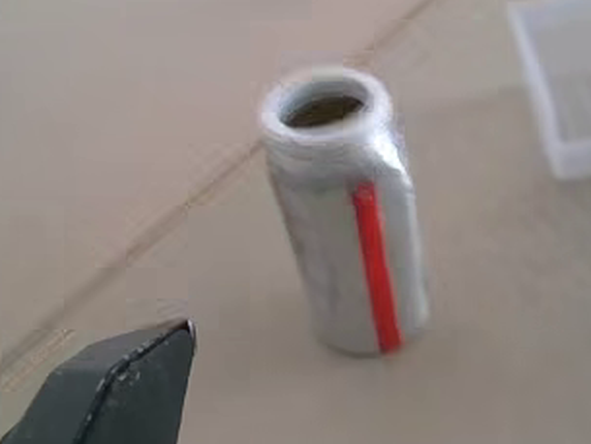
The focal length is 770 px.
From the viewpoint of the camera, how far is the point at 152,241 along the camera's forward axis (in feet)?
1.29

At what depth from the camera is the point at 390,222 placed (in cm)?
27.2

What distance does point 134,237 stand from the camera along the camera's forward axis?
0.40m

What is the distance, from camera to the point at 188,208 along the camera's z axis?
40.4 cm

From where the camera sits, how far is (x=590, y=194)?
0.34m

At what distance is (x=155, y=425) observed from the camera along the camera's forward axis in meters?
0.09

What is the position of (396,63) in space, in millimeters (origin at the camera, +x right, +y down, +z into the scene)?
(60, -93, 459)

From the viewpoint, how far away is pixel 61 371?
3.17 inches

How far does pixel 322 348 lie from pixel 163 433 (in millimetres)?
222

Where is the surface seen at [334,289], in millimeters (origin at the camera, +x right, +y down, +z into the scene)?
(15, 26, 286)

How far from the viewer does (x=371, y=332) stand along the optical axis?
0.969 ft

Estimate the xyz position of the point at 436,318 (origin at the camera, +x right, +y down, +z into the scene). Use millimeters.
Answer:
(58, 40, 308)

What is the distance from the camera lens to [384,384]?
29.0 centimetres
